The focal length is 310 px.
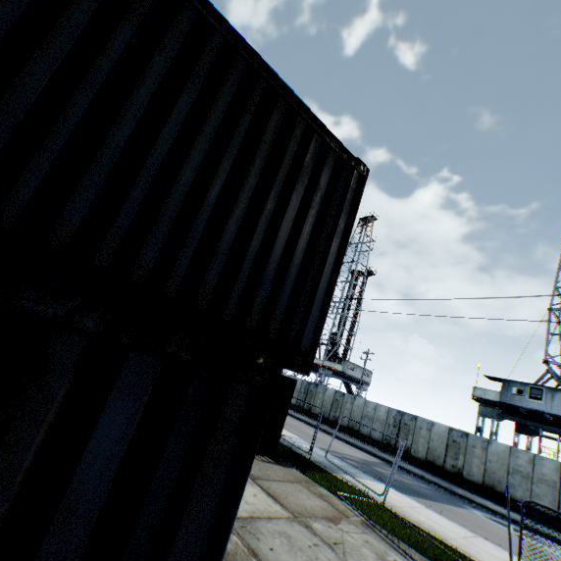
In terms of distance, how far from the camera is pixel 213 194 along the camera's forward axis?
3098 millimetres

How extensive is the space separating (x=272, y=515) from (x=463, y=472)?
1955cm

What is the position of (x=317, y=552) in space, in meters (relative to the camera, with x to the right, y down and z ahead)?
(0.72, 5.29, 5.95)

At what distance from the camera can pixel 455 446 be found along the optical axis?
21.1 metres

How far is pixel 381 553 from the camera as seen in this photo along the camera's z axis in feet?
22.3

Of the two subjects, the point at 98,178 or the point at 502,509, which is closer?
the point at 98,178

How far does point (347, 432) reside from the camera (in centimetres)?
2770

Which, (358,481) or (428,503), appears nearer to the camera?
(358,481)

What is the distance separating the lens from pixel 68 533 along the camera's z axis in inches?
44.2

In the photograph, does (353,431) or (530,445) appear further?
(530,445)

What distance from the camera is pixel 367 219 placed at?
194 feet

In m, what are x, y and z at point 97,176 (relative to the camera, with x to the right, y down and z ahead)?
(-1.43, -0.82, 2.51)

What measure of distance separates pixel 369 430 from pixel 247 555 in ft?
79.1

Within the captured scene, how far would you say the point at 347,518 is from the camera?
819cm

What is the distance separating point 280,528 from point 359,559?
1.69 meters

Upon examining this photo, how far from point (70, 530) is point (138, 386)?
527 mm

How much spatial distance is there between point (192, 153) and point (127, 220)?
90 cm

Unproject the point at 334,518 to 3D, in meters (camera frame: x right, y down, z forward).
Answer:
(1.41, 6.14, 7.92)

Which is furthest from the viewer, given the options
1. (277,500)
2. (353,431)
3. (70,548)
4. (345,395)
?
(345,395)

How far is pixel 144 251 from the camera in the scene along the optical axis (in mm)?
2693

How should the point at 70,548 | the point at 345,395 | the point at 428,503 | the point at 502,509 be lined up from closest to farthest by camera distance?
the point at 70,548 < the point at 428,503 < the point at 502,509 < the point at 345,395

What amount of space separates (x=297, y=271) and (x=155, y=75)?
2307 mm

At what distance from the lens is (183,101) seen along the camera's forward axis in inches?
117
